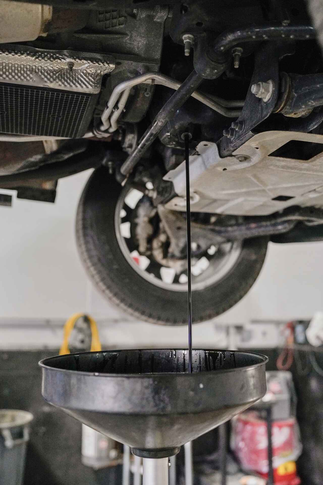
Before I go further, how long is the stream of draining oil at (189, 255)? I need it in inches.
18.2 in
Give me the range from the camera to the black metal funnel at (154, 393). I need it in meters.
0.941 m
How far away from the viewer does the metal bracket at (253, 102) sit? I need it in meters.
1.128 m
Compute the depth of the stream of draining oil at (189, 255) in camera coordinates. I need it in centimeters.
122.6 cm
